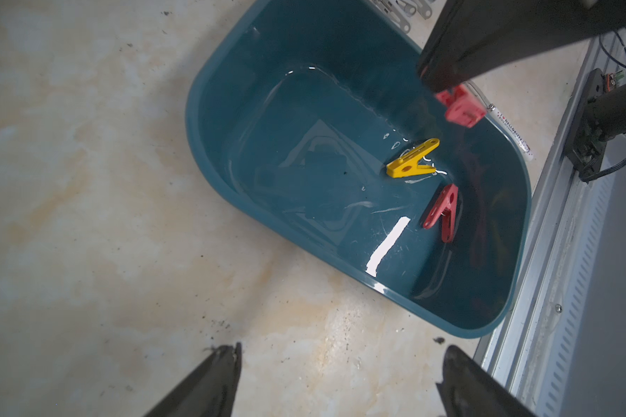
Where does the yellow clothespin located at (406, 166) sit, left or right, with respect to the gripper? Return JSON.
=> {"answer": "right"}
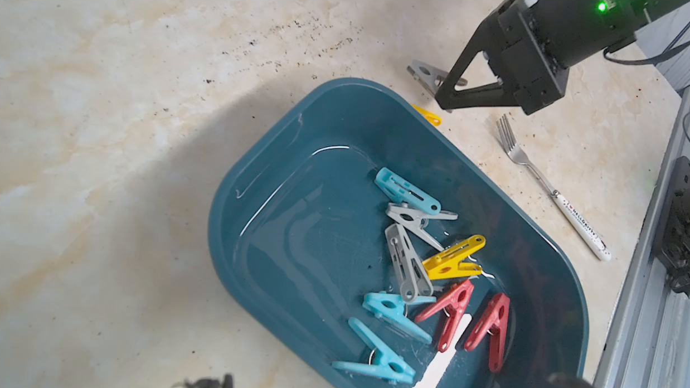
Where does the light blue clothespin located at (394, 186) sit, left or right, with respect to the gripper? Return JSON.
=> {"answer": "right"}
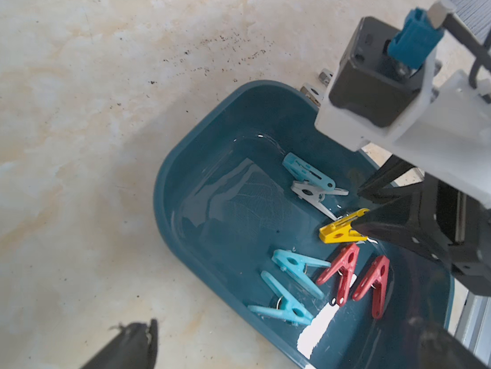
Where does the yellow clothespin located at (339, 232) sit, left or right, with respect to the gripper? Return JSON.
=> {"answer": "right"}
